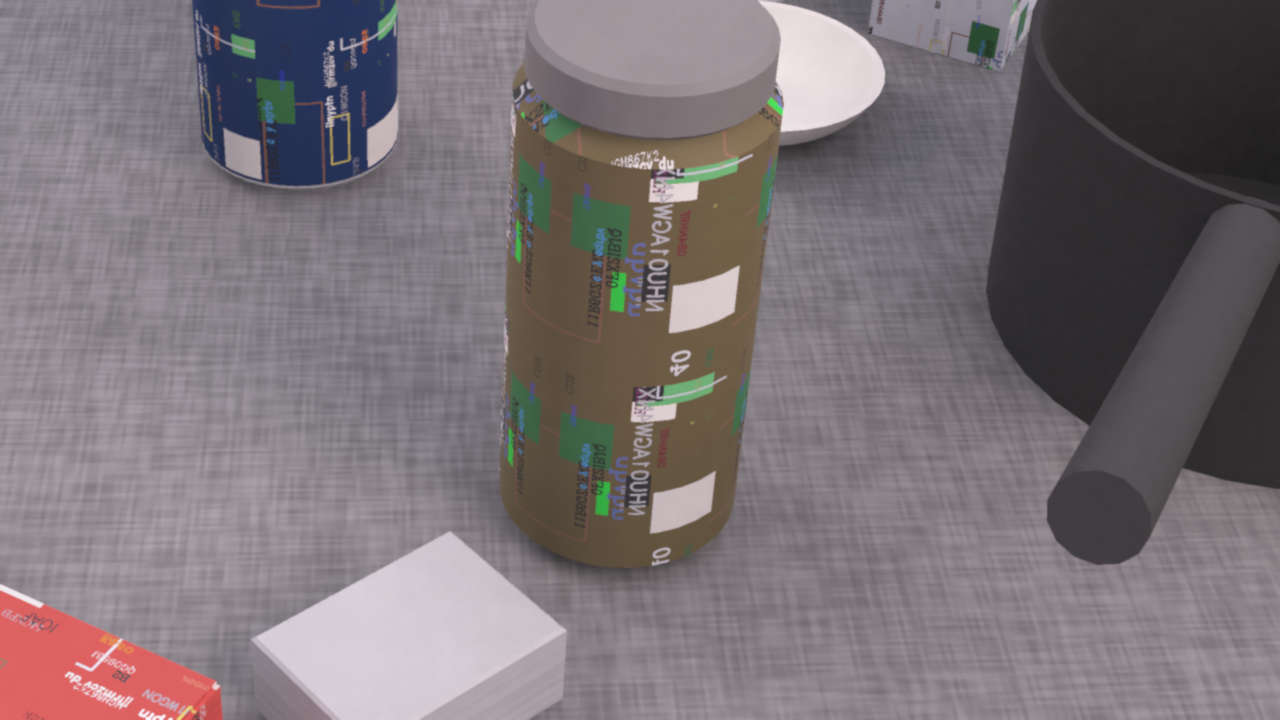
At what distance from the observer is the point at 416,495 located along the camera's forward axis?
60.5 centimetres

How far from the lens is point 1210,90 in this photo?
2.414 ft

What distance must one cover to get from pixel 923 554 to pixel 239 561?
187mm

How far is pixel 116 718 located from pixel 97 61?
34.7 centimetres

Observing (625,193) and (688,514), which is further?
(688,514)

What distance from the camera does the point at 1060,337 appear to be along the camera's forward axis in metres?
0.645

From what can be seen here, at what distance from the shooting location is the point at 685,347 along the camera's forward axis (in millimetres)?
536

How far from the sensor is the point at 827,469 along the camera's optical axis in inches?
24.63

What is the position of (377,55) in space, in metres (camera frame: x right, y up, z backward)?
(-0.085, 0.099, -0.699)

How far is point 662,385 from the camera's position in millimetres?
541

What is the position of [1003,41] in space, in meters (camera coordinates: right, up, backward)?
(0.135, 0.118, -0.800)

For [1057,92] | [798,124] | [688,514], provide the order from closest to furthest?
1. [688,514]
2. [1057,92]
3. [798,124]

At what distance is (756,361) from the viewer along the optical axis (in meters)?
0.663

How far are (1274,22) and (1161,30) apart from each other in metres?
0.038

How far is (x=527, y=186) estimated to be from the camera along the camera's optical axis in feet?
1.712

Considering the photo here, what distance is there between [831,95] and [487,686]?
32.8cm

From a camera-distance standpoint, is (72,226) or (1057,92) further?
(72,226)
